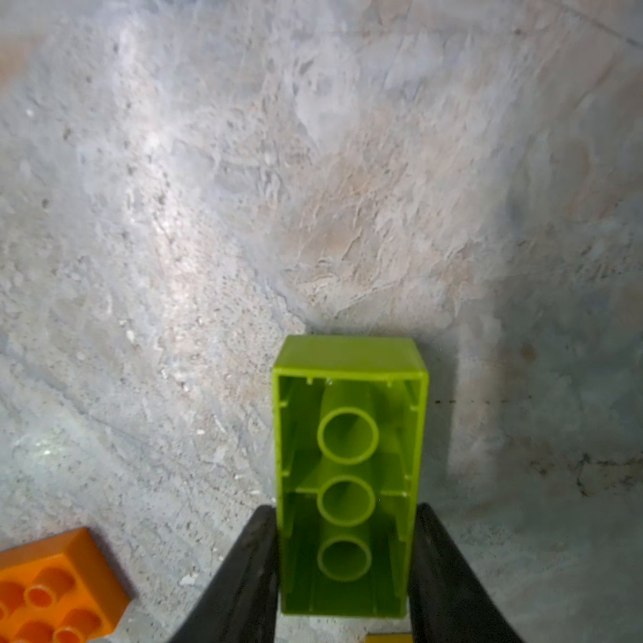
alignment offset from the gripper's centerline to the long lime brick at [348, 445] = 2 mm right and 24 mm up
